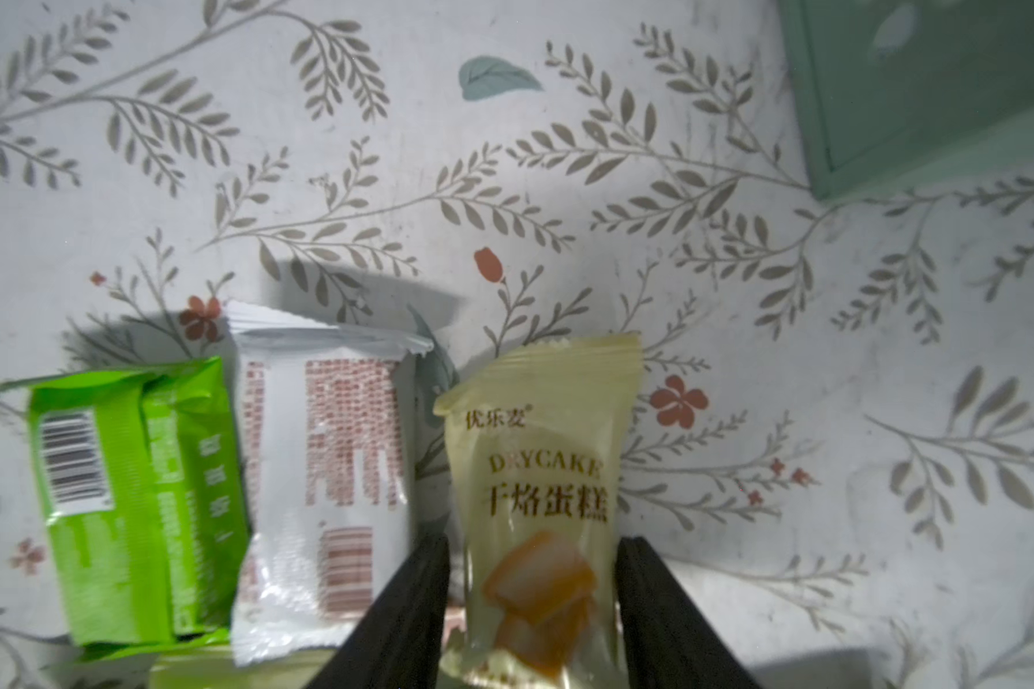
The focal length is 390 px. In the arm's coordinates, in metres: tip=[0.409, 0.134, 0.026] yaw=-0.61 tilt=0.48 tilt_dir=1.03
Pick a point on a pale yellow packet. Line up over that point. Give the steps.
Pale yellow packet: at (539, 452)
Spot straight below the gripper: (539, 557)
Error right in the image: about 0.000 m
Error up in the image: about 0.024 m
Image right, in the arm's axes = (cos(yaw), sin(yaw)) = (cos(-0.61), sin(-0.61)) = (0.820, -0.573)
Image up, in the arm's axes = (-sin(yaw), cos(yaw)) = (0.573, 0.820)
Move = error right * image right + error up * image up = 0.000 * (0.820, -0.573) + 0.024 * (0.573, 0.820) = (0.014, 0.020) m
Target = tip + move = (0.409, 0.134) + (0.014, 0.020) = (0.423, 0.154) m
Length of the move = sqrt(0.014^2 + 0.020^2) = 0.024 m
Lined up before moving (within 0.02 m)? 0.024 >= 0.02, so no
